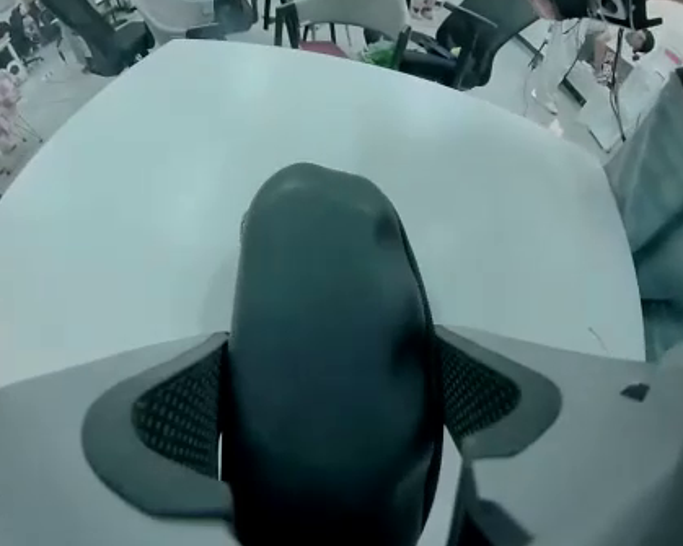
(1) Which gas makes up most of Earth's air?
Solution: Nitrogen
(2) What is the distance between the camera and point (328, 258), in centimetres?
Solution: Approx. 9.8 centimetres.
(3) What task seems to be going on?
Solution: Unclear; gripper held over a table
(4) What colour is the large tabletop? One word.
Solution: White
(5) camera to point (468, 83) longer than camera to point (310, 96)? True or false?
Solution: True.
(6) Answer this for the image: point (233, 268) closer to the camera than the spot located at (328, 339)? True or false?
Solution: False.
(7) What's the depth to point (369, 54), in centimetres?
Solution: Approx. 64.0 centimetres.
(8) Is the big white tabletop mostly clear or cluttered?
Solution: The big white tabletop is mostly clear.
